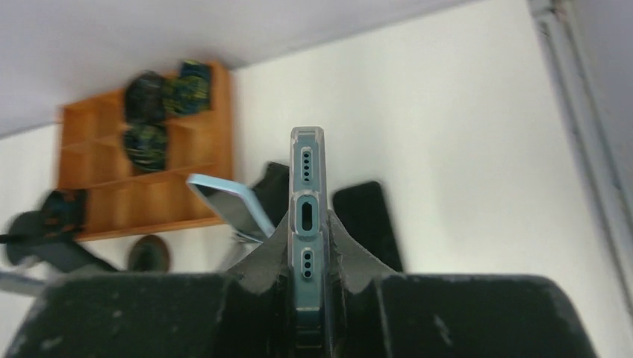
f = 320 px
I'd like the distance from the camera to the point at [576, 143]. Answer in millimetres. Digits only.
397

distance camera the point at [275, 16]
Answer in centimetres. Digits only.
46.3

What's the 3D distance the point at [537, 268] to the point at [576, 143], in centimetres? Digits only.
16.3

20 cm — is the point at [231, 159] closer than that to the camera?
No.

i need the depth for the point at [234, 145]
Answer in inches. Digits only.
21.0

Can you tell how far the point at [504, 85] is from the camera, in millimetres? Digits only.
423

